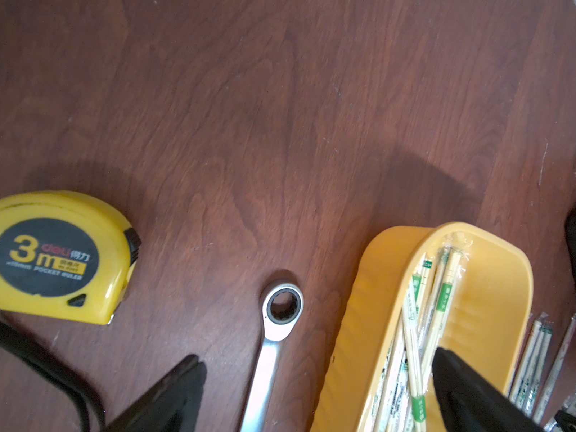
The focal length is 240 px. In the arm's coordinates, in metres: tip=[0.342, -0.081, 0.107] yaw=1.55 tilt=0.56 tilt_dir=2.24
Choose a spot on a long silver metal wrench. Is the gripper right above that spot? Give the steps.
Long silver metal wrench: pixel (282, 303)
Where the gripper would land: (268, 277)
Gap right in the picture ≈ 0.010 m
Gap up in the picture ≈ -0.021 m
Picture right, in the arm's axes = (cos(yaw), sin(yaw)) = (cos(1.55), sin(1.55)) = (0.021, 1.000)
Picture up, in the arm's axes = (-sin(yaw), cos(yaw)) = (-1.000, 0.021)
Move = gap right × picture right + gap up × picture up = 0.010 × (0.021, 1.000) + (-0.021) × (-1.000, 0.021) = (0.021, 0.010) m
Target = tip + move = (0.342, -0.081) + (0.021, 0.010) = (0.363, -0.071) m
Distance to move = √(0.021² + 0.010²) = 0.023 m
Lined up (within 0.02 m)? 0.023 ≥ 0.02, so no
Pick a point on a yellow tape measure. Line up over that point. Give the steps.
Yellow tape measure: pixel (59, 243)
Where the gripper would land: (268, 277)
Gap right in the picture ≈ -0.099 m
Gap up in the picture ≈ 0.039 m
Picture right, in the arm's axes = (cos(yaw), sin(yaw)) = (cos(1.55), sin(1.55)) = (0.021, 1.000)
Picture up, in the arm's axes = (-sin(yaw), cos(yaw)) = (-1.000, 0.021)
Move = gap right × picture right + gap up × picture up = -0.099 × (0.021, 1.000) + 0.039 × (-1.000, 0.021) = (-0.041, -0.098) m
Target = tip + move = (0.342, -0.081) + (-0.041, -0.098) = (0.301, -0.179) m
Distance to move = √((-0.041)² + (-0.098)²) = 0.106 m
Lined up to begin with (within 0.02 m)? 0.106 ≥ 0.02, so no
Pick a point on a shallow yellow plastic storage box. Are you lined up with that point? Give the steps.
Shallow yellow plastic storage box: pixel (489, 317)
Where the gripper would land: (268, 277)
Gap right in the picture ≈ 0.207 m
Gap up in the picture ≈ -0.058 m
Picture right, in the arm's axes = (cos(yaw), sin(yaw)) = (cos(1.55), sin(1.55)) = (0.021, 1.000)
Picture up, in the arm's axes = (-sin(yaw), cos(yaw)) = (-1.000, 0.021)
Move = gap right × picture right + gap up × picture up = 0.207 × (0.021, 1.000) + (-0.058) × (-1.000, 0.021) = (0.062, 0.206) m
Target = tip + move = (0.342, -0.081) + (0.062, 0.206) = (0.404, 0.125) m
Distance to move = √(0.062² + 0.206²) = 0.215 m
Lined up (within 0.02 m)? 0.215 ≥ 0.02, so no
